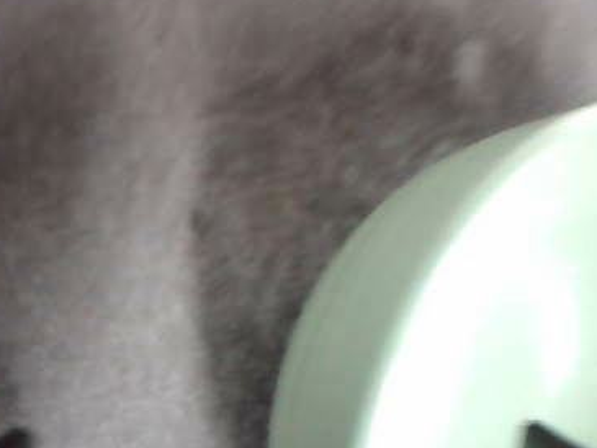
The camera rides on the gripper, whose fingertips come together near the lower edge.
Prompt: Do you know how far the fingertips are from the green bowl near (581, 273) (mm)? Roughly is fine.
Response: 104 millimeters

